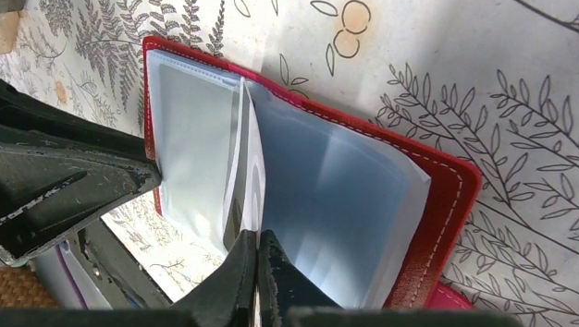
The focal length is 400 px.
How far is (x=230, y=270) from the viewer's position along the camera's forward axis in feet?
0.321

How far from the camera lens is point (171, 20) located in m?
0.177

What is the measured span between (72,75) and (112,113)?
0.056 meters

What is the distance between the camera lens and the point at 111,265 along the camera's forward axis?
36.0 centimetres

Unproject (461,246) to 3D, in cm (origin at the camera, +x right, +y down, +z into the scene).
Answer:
(4.9, 2.4, 11.7)

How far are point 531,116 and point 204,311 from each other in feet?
0.276

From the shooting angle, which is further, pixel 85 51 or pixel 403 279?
pixel 85 51

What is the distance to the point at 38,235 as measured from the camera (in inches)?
7.39

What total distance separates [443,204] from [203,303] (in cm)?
7.1

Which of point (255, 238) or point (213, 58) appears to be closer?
point (255, 238)

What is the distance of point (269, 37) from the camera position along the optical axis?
0.142 m

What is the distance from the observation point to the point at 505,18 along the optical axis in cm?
9.4

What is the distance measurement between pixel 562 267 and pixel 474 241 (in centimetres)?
2.1

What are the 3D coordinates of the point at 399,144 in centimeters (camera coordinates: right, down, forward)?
(3.1, -0.5, 11.8)

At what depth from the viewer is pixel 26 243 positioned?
0.184m

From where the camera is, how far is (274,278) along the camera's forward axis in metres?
0.092

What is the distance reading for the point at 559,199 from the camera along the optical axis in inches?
3.83

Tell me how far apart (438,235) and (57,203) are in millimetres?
171

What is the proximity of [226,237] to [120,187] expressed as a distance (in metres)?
0.059

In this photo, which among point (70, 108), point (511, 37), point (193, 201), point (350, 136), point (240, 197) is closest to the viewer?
point (511, 37)

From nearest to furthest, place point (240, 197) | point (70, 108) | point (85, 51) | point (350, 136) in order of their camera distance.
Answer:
point (350, 136)
point (240, 197)
point (85, 51)
point (70, 108)

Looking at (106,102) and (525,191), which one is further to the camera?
(106,102)

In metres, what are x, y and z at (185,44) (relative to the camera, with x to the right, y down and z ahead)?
(-0.046, -0.052, 0.176)
